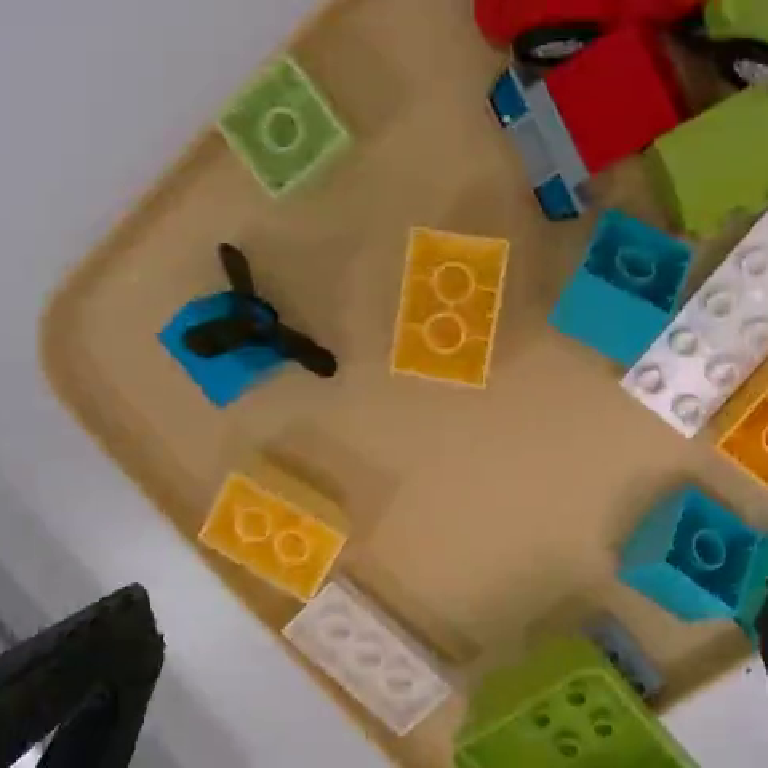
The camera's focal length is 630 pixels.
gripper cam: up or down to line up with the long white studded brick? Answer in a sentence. In this camera frame, the fingers aim at the long white studded brick once they move up.
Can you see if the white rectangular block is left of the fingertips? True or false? True.
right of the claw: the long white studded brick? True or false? True.
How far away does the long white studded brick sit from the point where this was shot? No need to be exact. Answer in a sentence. The long white studded brick appears at a camera distance of 203 millimetres.
